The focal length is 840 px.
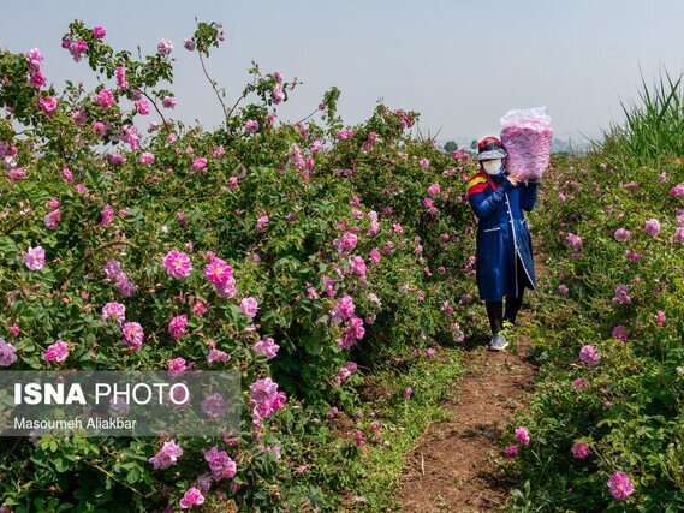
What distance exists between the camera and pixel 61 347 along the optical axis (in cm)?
263

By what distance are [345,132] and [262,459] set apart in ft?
13.1

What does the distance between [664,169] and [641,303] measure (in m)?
3.65

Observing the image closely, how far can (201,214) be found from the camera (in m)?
4.11

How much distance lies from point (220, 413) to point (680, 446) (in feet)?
5.22

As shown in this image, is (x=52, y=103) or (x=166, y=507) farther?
(x=52, y=103)

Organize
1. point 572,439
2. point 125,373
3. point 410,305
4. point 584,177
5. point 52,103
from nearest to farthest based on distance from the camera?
1. point 125,373
2. point 572,439
3. point 52,103
4. point 410,305
5. point 584,177

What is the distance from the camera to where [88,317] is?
2.74m

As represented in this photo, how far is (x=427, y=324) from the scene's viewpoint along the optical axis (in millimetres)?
5538

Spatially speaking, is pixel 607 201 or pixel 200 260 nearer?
pixel 200 260

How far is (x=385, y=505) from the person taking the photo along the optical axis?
3.69 meters

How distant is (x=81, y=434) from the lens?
263 centimetres

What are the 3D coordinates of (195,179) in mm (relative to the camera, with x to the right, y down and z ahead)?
(-854, -448, 4883)

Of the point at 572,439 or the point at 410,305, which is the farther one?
the point at 410,305

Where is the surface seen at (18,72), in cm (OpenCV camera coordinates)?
(-167, -95, 435)

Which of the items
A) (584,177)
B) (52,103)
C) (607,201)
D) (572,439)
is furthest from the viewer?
(584,177)

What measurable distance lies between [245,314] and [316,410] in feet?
4.38

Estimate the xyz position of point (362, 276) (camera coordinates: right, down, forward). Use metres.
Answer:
(0.10, 0.10, 4.08)

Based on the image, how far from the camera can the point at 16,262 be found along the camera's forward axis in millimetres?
2850

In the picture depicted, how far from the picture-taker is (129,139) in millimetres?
4886

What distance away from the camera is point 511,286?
5.65 meters

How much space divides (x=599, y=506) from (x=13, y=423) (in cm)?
226

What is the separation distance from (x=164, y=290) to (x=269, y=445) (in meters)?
0.68
